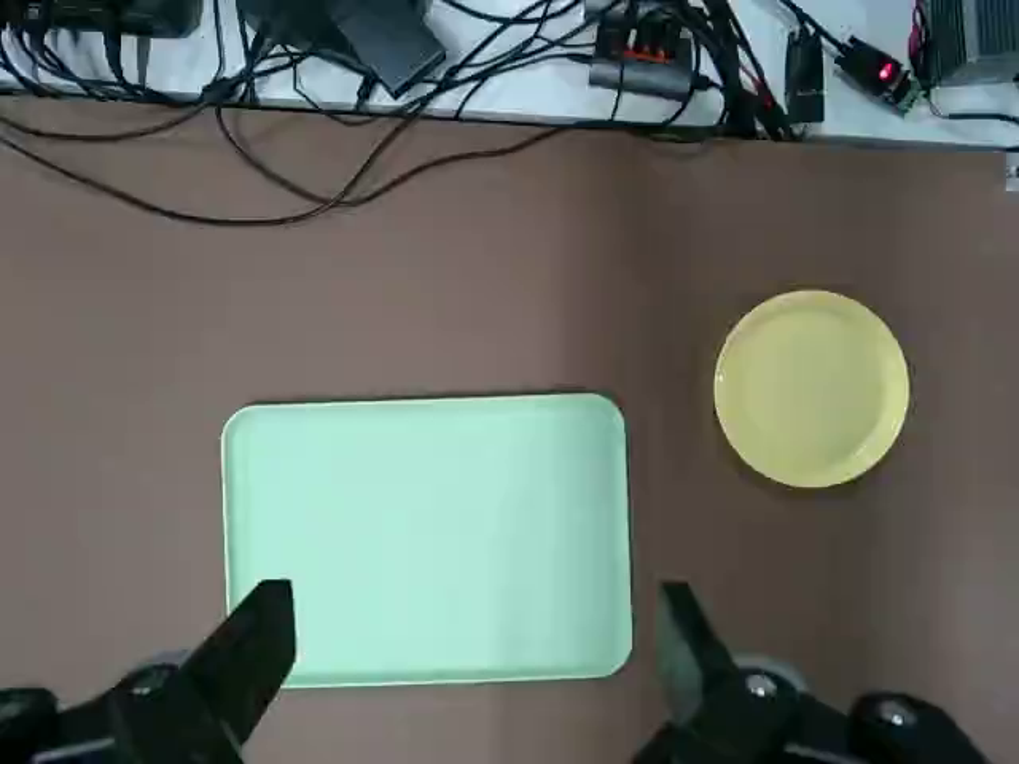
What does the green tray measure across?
27.3 cm.
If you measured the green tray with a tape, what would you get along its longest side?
39.0 cm.
